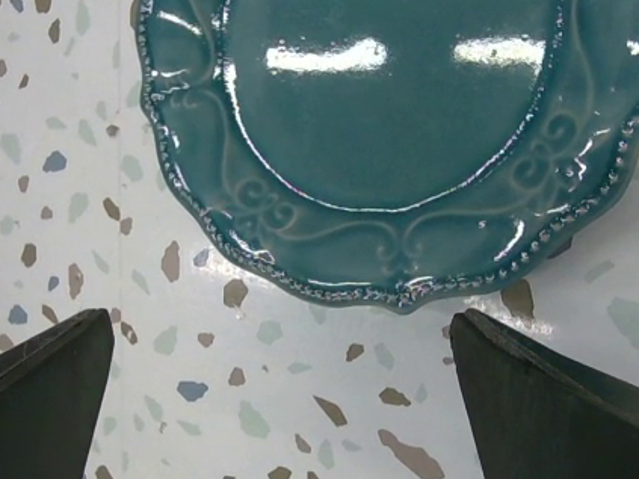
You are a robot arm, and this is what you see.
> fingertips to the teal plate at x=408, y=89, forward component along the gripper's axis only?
around 105 millimeters
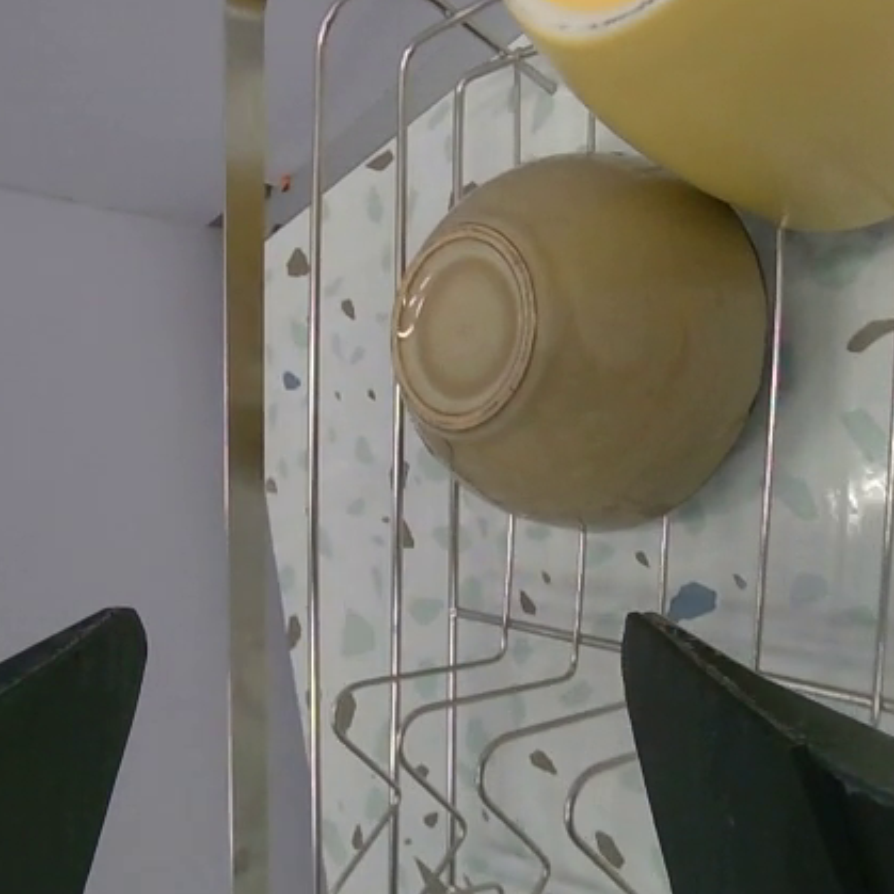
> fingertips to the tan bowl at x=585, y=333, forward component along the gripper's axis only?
around 80 millimeters
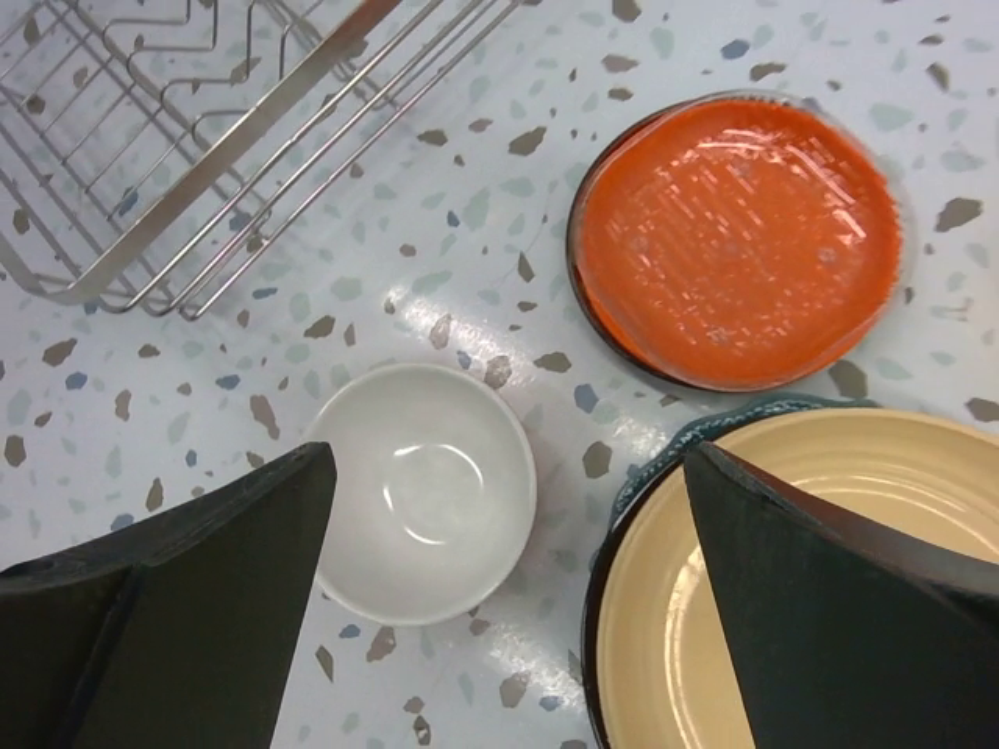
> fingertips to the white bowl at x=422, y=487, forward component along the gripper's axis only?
around 86 millimeters
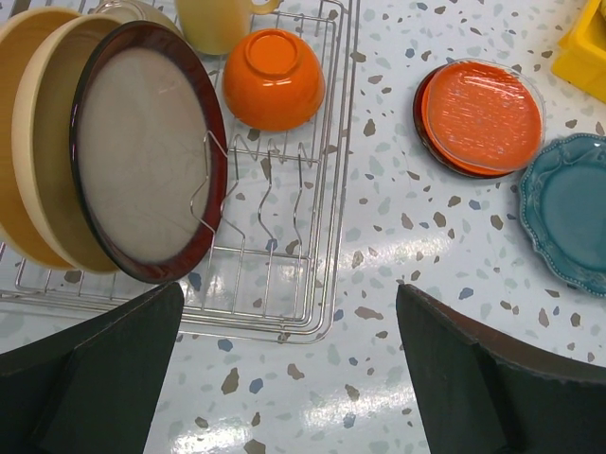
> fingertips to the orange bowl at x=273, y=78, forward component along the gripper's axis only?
around 280 millimeters
